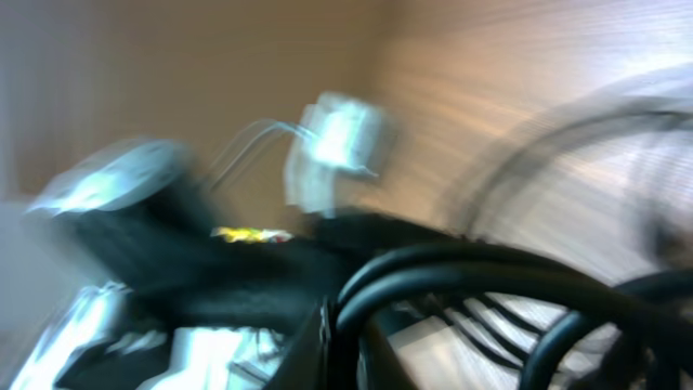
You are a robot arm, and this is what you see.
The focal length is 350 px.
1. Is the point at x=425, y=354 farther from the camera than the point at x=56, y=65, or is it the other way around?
The point at x=56, y=65
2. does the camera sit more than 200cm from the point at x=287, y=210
No
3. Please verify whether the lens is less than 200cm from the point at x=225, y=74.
Yes
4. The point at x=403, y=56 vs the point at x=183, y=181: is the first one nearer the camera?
No
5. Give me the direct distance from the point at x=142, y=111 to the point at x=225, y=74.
Approximately 18.7cm
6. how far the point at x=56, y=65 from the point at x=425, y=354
Approximately 81.2cm
